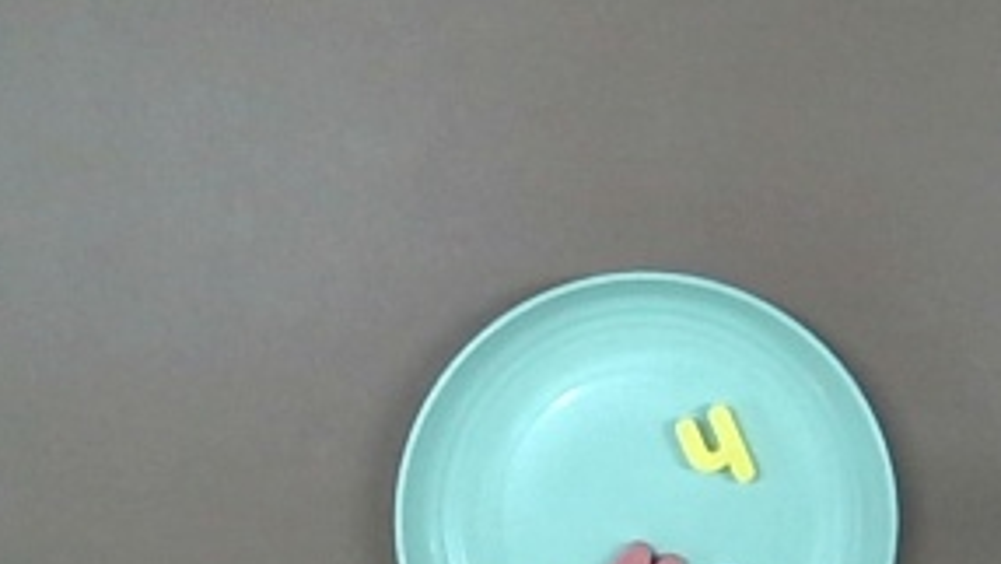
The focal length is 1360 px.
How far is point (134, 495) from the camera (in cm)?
57.0
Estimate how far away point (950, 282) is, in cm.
55.6
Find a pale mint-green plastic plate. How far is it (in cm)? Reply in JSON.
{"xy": [547, 464], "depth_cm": 56.0}
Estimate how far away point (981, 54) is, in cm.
54.9
